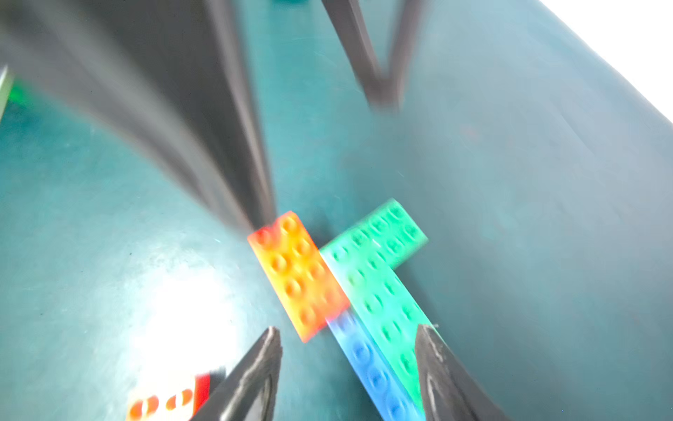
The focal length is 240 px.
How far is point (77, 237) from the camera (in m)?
0.18
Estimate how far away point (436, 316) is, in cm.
18.1
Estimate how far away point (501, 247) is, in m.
0.21
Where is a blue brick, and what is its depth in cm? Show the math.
Pixel: (391, 399)
Opposite edges: (361, 381), (387, 363)
Span in the image = sqrt((387 - 361)^2 + (381 - 363)^2) = 32 px
Actual span ≈ 1.7 cm
Depth = focal length * actual span / span in the image = 240 * 1.7 / 32 = 12.8 cm
